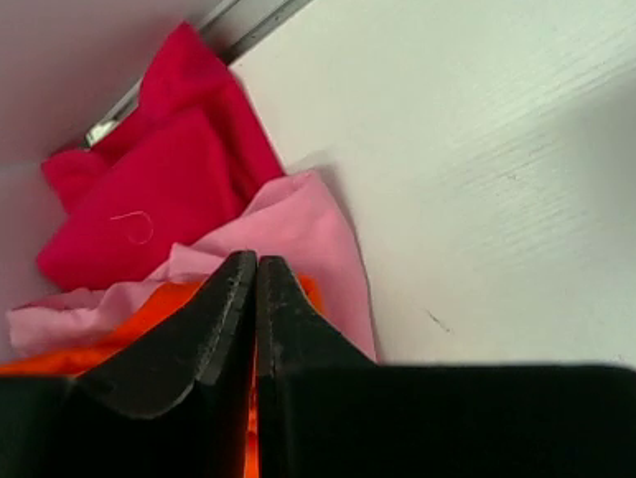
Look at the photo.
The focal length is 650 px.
- which one is more distant the pale pink shirt at pixel (280, 241) or the spot at (607, 198)
= pale pink shirt at pixel (280, 241)
- How far off is the magenta shirt at pixel (149, 192) from the spot at (607, 198) (centimetres)? Digits only.
= 24.8
- Report the depth value at the spot at (137, 38). In centimetres, please. Digits only.
= 37.7
- I want the depth gap: how far behind the spot at (562, 155) is the spot at (165, 154) (centimetres)? Digits only.
= 6.5
- Work out how far the magenta shirt at pixel (149, 192) is from the camera's viewpoint. In centimetres, please. Digits only.
= 38.1
